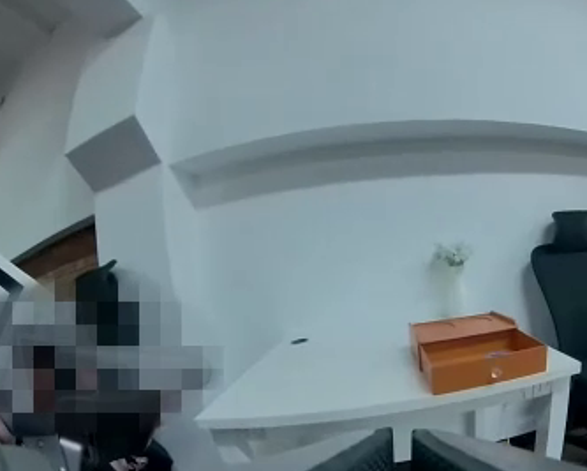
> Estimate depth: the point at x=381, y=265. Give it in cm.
Looks like 100.5 cm.
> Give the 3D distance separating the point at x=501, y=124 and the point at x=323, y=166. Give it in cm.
I get 72.7 cm.
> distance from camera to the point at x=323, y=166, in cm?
Around 110.7 cm.
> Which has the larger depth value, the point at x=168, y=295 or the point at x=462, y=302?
I'd go with the point at x=168, y=295.
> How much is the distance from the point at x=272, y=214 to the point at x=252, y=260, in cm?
Roughly 20.1 cm in a straight line.
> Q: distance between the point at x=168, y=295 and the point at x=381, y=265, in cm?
I'd say 81.7 cm.
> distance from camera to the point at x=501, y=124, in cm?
The point at x=501, y=124 sits about 80.8 cm away.
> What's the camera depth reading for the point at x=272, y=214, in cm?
114.4 cm or so.
